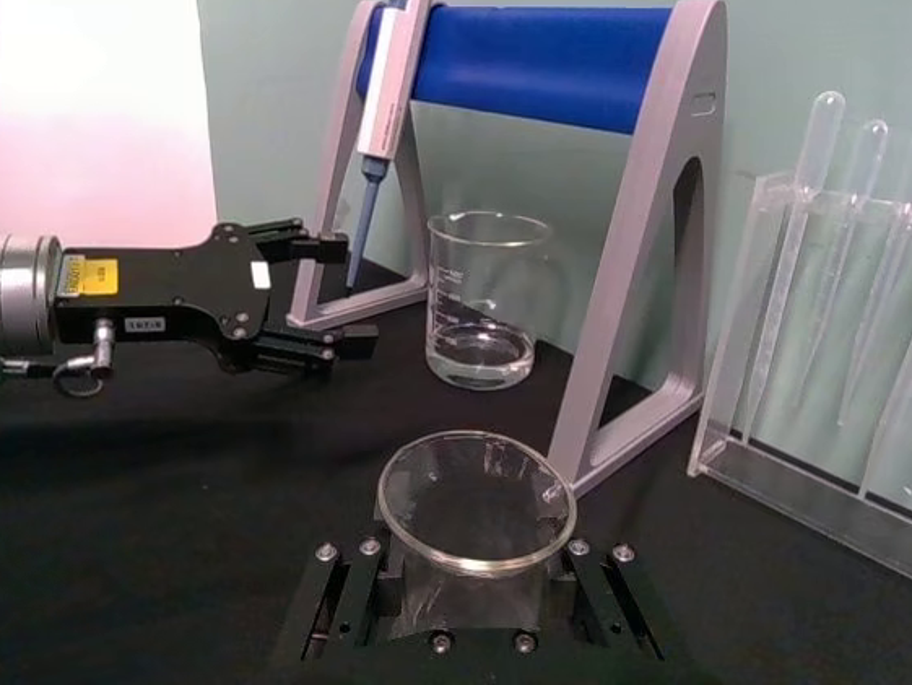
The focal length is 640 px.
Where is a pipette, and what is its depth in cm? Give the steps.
Location: (408, 2)
Opposite edges: (361, 124), (401, 131)
Apparent span = √((401 − 361)² + (131 − 124)²) = 41 px
Actual span ≈ 2.9 cm
Distance = focal length × actual span ÷ apparent span = 640 × 2.9 ÷ 41 = 45.3 cm
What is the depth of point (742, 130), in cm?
40.3
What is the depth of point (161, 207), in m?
1.014
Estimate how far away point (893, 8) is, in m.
0.331
